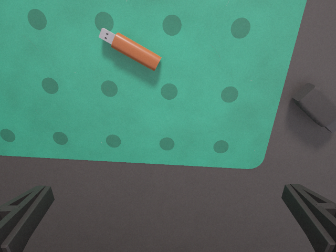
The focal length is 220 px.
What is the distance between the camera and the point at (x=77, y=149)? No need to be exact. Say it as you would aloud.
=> two hundred thirty-seven millimetres
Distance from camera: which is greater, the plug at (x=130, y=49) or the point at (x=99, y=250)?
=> the point at (x=99, y=250)
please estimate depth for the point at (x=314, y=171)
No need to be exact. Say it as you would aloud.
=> two hundred thirty-nine millimetres
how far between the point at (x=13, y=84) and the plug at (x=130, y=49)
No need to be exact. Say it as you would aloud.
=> one hundred twenty-four millimetres
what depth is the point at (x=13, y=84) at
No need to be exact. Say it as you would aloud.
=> two hundred nine millimetres
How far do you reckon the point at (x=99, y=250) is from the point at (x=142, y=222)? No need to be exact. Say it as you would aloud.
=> eighty-eight millimetres
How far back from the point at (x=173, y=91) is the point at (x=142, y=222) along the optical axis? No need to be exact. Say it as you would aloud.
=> seventy-six millimetres
